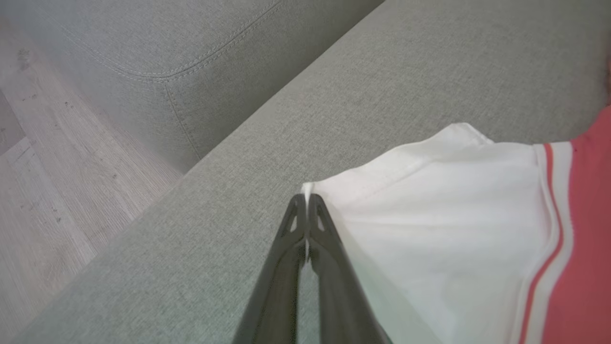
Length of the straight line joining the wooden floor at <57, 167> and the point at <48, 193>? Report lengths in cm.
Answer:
It's about 7.5 cm.
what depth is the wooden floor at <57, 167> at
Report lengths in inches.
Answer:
That's 23.6 in.
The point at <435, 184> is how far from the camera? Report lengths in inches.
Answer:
Close to 5.2 in.
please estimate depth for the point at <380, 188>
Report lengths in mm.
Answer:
Its depth is about 137 mm.
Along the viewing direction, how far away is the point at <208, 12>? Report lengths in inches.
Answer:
Close to 10.3 in.
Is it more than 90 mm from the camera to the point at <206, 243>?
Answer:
yes
